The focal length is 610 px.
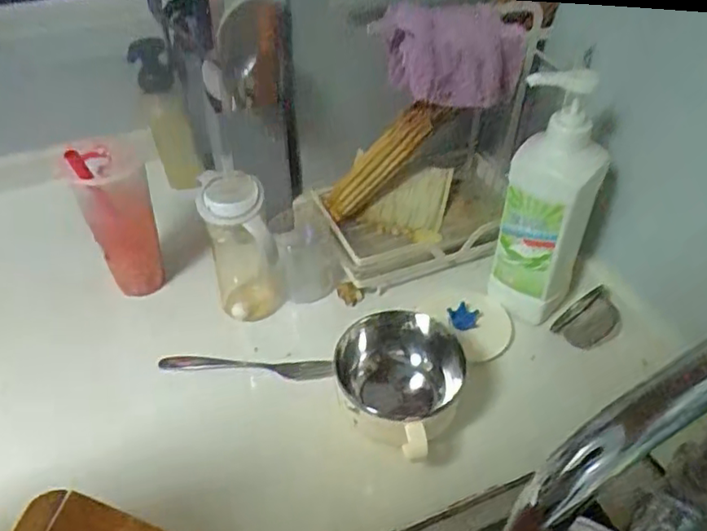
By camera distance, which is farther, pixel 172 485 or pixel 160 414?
pixel 172 485

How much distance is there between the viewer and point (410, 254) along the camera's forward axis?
72.8cm

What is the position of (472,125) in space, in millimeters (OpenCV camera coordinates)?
(161, -189, 825)

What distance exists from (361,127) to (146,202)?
0.386 m

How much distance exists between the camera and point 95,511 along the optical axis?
16.17 inches

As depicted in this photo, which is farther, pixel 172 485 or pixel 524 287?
pixel 172 485

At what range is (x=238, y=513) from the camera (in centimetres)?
78.5

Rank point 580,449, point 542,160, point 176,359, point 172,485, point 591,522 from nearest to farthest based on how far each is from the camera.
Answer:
1. point 580,449
2. point 591,522
3. point 542,160
4. point 176,359
5. point 172,485

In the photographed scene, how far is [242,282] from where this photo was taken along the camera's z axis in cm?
77.5

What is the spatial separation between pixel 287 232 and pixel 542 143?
36.9 centimetres

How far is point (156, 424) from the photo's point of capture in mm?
692

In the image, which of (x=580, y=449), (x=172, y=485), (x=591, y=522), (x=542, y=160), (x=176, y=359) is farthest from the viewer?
(x=172, y=485)

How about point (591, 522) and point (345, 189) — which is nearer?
point (591, 522)

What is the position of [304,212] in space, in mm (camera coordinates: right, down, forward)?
(-64, -69, 792)

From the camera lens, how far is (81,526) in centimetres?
39.9

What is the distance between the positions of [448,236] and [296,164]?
30.1cm

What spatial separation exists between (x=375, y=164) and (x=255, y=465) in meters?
0.401

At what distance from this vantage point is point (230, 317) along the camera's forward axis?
0.684 m

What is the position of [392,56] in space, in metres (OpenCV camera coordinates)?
(0.042, -0.227, 0.660)

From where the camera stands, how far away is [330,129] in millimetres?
866

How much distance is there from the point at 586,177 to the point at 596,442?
15.35 inches

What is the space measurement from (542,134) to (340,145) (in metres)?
0.406

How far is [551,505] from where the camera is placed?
251mm
